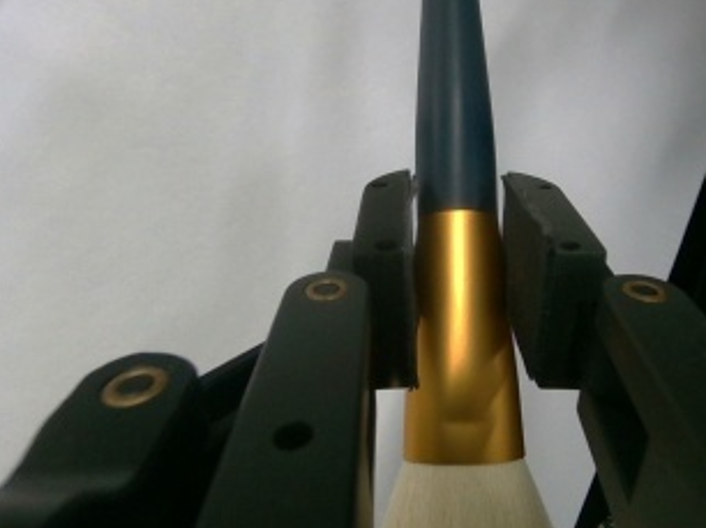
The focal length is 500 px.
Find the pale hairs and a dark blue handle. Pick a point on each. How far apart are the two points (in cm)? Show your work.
Pale hairs: at (464, 506), depth ~ 8.0 cm
Dark blue handle: at (453, 91), depth ~ 9.8 cm
Gap in the image plane ~ 7.3 cm
Depth gap = 9.8 - 8.0 = 1.8 cm
Distance = sqrt(gap in the image plane**2 + depth gap**2) = sqrt(7.3**2 + 1.8**2) = 7.5 cm
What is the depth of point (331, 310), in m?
0.071
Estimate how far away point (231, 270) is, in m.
0.172
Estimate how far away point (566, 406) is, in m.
0.176
